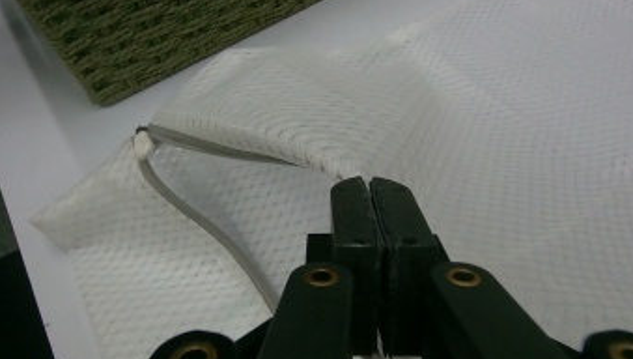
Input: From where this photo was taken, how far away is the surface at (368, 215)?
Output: Roughly 3.6 inches.
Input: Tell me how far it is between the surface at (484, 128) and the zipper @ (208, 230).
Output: I'd say 7.2 inches.
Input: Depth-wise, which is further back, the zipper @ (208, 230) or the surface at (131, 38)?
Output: The surface at (131, 38), I'd say.
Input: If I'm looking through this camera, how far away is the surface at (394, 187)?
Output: Around 4.4 inches.
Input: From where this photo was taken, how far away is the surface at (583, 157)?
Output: 9.4 inches from the camera.
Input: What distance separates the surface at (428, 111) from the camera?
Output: The depth is 10.6 inches.
